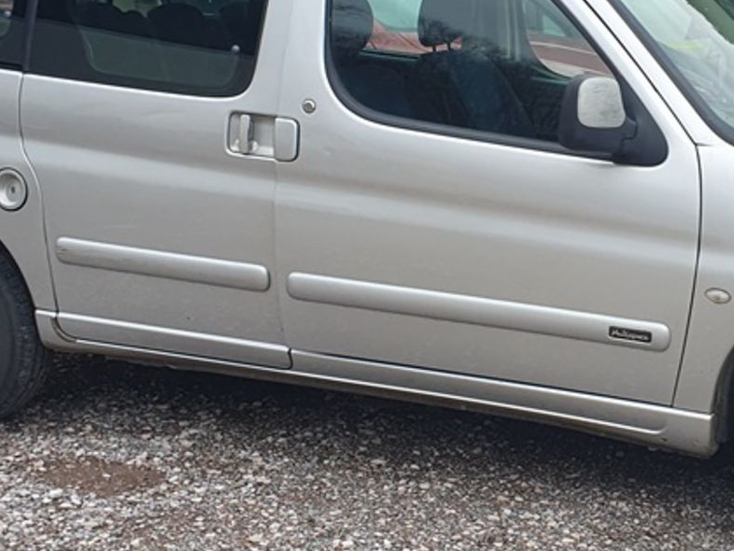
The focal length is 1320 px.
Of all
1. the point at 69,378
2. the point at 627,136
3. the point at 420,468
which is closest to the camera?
the point at 627,136

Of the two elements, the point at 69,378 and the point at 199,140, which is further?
the point at 69,378

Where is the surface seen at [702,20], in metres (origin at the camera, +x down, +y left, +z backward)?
(-0.82, -1.08, -4.12)

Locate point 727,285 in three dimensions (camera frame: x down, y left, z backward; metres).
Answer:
(0.03, -1.00, -3.55)

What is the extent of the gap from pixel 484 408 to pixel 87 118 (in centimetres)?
154

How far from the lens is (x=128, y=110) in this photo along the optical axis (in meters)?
4.23

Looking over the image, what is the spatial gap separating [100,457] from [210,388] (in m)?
0.67

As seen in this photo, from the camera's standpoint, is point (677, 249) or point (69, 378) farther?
point (69, 378)

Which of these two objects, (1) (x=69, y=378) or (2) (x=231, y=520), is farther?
(1) (x=69, y=378)

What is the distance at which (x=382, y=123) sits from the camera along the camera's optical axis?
392cm

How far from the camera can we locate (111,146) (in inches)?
168

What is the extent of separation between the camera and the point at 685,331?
3.63 m

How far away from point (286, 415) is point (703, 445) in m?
1.63

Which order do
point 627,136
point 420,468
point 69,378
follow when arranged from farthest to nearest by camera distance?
point 69,378 → point 420,468 → point 627,136

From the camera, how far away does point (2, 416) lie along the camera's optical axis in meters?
4.70

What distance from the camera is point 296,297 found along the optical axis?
13.5 feet

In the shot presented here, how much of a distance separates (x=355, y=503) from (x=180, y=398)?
115 cm

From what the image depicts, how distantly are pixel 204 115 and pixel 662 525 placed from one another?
1856 mm

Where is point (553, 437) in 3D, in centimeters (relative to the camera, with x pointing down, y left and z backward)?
(56, -64, -452)

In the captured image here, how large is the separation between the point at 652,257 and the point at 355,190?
3.01ft

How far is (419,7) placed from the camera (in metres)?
3.96

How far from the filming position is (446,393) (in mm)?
4017

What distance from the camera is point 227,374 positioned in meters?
4.41
